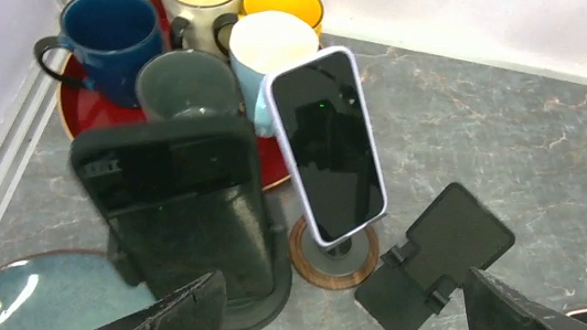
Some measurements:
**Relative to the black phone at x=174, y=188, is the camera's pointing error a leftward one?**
No.

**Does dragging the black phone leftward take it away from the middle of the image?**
Yes.

